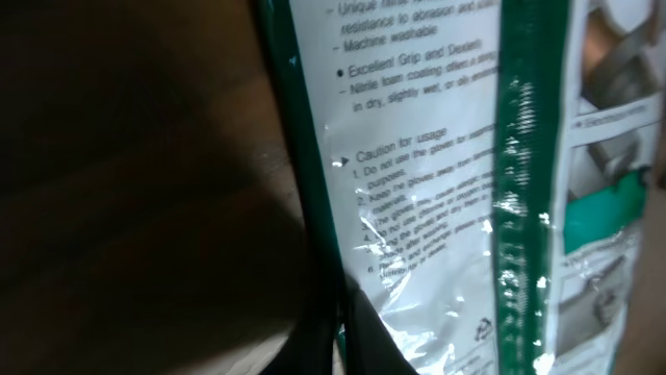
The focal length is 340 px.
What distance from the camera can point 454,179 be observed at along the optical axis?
3.60 inches

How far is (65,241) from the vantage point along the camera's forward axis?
0.216 feet

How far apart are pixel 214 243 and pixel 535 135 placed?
0.291ft

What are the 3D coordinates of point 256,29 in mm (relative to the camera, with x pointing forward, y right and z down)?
(70, -16, -33)

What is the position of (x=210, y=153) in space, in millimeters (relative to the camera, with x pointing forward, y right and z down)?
(73, -27, -7)

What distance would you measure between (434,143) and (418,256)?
0.03 metres

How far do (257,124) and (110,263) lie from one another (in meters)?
0.04

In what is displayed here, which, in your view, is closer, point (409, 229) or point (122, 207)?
point (122, 207)

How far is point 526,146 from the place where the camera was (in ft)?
0.31

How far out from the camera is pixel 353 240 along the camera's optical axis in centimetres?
8.6

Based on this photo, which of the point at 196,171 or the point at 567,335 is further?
the point at 567,335

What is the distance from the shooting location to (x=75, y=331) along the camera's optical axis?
71 mm

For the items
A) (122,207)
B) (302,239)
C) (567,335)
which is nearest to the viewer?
(122,207)

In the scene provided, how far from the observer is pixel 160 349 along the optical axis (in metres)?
0.08

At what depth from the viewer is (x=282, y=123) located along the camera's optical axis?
0.08m

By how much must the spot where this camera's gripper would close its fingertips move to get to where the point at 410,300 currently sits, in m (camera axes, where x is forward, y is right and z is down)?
(0.002, 0.023, -0.001)

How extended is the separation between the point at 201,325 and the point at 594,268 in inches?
5.04

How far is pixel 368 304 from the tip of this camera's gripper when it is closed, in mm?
17

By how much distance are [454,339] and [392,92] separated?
0.268 feet

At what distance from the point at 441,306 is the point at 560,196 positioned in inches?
1.92

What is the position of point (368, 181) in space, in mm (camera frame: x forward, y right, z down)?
(83, 8, -1)

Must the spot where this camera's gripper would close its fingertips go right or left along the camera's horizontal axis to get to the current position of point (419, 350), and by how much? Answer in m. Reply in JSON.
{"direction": "right", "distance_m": 0.027}

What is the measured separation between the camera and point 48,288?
0.07m

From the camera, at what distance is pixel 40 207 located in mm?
63

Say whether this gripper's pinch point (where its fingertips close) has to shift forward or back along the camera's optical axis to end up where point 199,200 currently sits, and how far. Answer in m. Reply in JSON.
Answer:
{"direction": "back", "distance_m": 0.020}

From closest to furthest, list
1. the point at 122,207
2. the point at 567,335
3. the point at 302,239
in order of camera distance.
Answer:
the point at 122,207
the point at 302,239
the point at 567,335

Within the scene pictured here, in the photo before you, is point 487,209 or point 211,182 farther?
point 487,209
